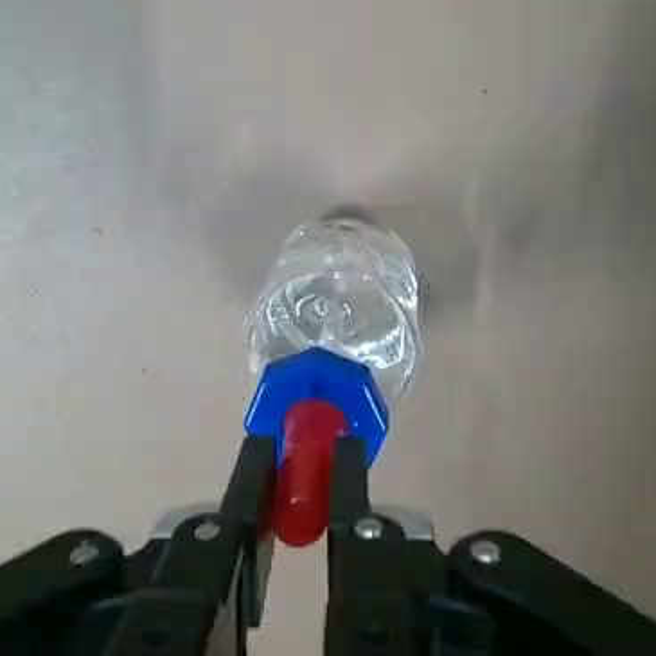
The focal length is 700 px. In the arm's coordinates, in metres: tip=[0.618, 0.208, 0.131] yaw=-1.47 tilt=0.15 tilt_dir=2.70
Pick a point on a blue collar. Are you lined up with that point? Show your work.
Blue collar: pixel (319, 385)
Going straight down, the gripper lands at: (307, 471)
Gap right in the image ≈ 0.001 m
Gap up in the image ≈ 0.011 m
Image right, in the arm's axes = (cos(yaw), sin(yaw)) = (cos(-1.47), sin(-1.47)) = (0.101, -0.995)
Image up, in the arm's axes = (-sin(yaw), cos(yaw)) = (0.995, 0.101)
Move = gap right × image right + gap up × image up = 0.001 × (0.101, -0.995) + 0.011 × (0.995, 0.101) = (0.011, 0.000) m
New position = tip + move = (0.618, 0.208) + (0.011, 0.000) = (0.629, 0.208) m
Length of the move = √(0.011² + 0.000²) = 0.011 m
Lined up (within 0.02 m)? 0.011 < 0.02, so yes
